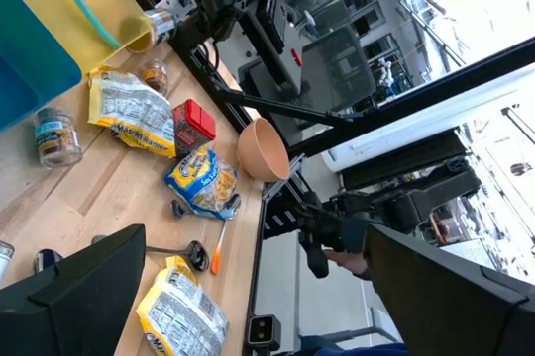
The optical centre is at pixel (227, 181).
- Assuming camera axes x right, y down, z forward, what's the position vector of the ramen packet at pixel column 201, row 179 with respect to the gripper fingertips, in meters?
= (-0.050, -0.022, 0.395)
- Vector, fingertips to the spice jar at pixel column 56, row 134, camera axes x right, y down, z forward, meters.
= (-0.184, -0.066, 0.216)
